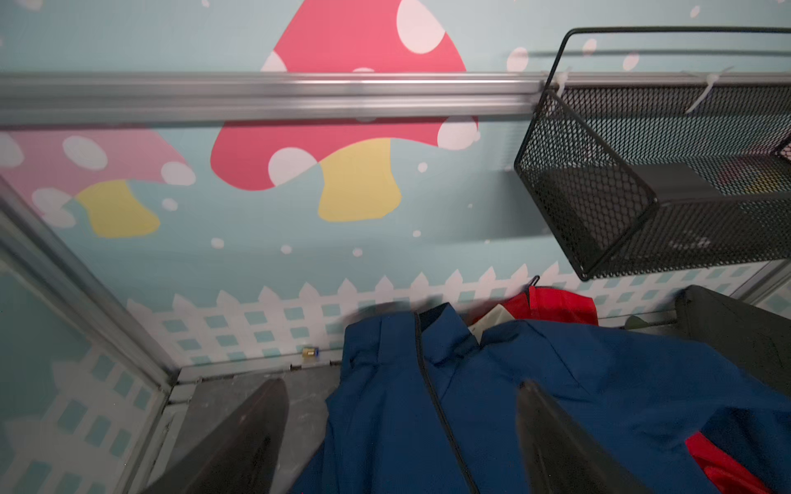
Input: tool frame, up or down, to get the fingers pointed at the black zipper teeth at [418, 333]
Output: Down.
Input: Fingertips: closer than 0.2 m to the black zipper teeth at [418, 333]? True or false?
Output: False.
